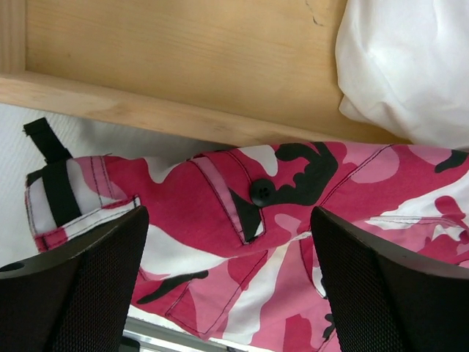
### With the camera's rightward direction counted as positive, is the sideways correction the gripper needs to line up with the wooden strip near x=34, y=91 negative or positive?
negative

### Holding the wooden strip still, which way must the gripper be shifted, right or left as the camera sees it, to end up at the wooden strip?
left

